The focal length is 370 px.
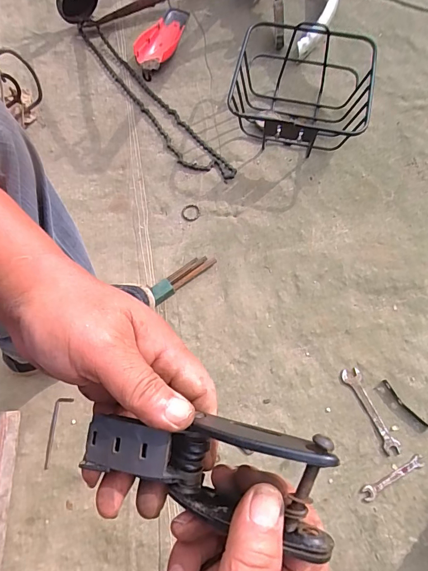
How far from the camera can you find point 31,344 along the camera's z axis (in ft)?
0.64

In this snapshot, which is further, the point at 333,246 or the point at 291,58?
the point at 291,58

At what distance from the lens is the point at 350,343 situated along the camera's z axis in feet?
2.19

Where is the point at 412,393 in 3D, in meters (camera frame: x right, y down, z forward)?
(0.341, 0.185, 0.639)

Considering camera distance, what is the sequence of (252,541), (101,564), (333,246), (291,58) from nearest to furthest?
1. (252,541)
2. (101,564)
3. (333,246)
4. (291,58)

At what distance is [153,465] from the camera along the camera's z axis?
197 mm

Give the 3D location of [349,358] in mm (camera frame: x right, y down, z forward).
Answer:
(241, 130, 660)

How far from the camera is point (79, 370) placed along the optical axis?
0.19m

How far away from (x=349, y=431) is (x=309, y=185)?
466 millimetres

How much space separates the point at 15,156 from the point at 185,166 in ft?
1.59

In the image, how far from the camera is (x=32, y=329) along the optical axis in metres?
0.19

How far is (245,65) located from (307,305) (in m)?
0.51

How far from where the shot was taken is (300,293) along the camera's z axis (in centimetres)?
69.4

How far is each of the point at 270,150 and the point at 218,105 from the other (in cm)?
15.2

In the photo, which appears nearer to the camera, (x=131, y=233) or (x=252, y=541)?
(x=252, y=541)

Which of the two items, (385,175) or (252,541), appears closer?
(252,541)

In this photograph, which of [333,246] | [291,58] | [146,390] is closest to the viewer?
[146,390]

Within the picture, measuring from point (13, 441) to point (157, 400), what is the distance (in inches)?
22.08

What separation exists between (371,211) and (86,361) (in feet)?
2.26

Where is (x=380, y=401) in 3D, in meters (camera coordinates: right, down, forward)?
(0.286, 0.200, 0.637)

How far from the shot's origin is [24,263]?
8.11 inches

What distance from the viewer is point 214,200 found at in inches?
29.42

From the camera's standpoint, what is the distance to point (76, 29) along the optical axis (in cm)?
86.5
